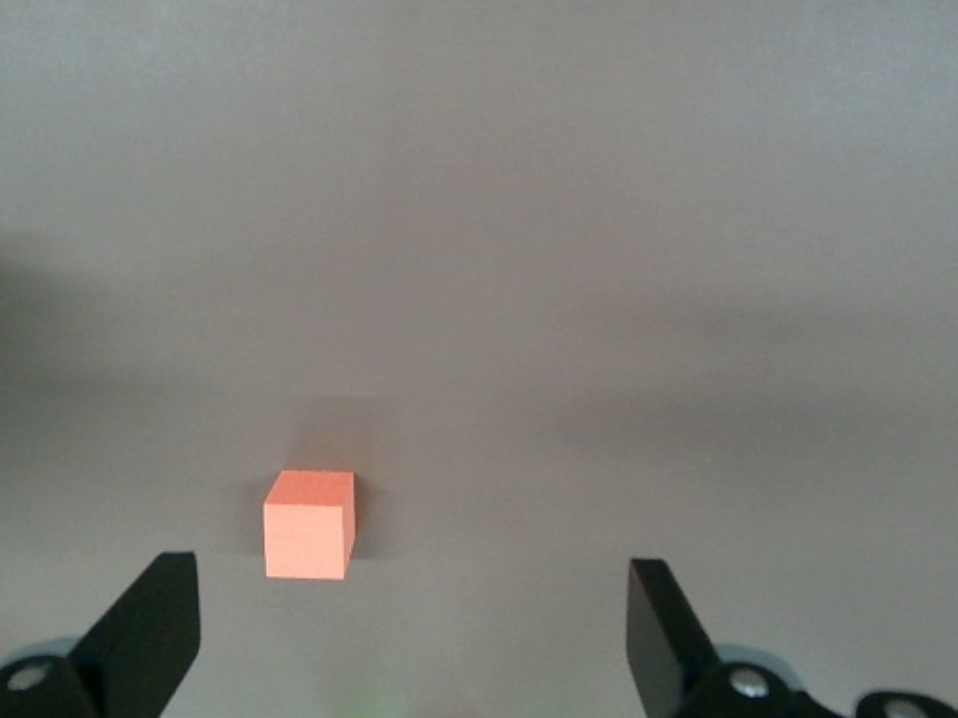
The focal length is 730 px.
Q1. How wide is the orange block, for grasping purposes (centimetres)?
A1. 6.8 centimeters

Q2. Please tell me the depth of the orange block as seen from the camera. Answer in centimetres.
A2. 55.8 centimeters

